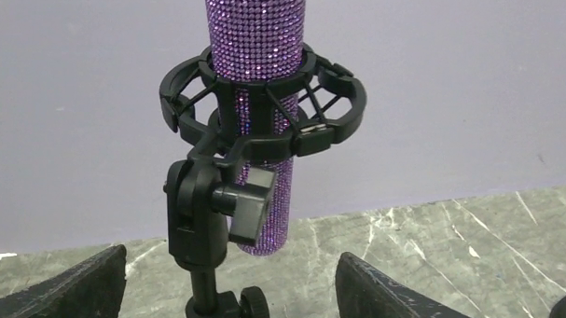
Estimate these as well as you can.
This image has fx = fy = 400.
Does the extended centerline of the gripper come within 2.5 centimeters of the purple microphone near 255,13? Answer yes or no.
No.
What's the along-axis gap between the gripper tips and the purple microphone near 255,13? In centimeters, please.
7.6 centimeters.
